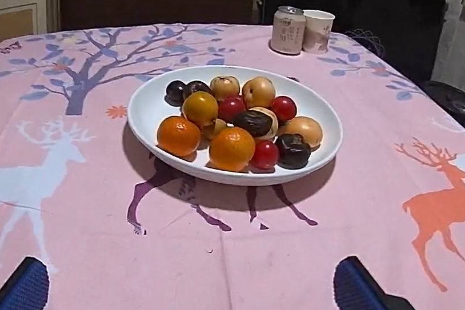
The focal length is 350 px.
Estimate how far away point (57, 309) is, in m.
0.235
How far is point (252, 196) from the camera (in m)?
0.345
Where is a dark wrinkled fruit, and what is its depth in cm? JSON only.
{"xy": [257, 124], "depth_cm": 35.6}
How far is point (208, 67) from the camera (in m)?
0.507
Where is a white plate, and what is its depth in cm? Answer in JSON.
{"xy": [149, 108], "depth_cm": 43.5}
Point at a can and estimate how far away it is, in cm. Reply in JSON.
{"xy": [288, 23], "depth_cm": 63.1}
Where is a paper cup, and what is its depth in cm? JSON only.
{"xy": [320, 20], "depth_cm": 63.5}
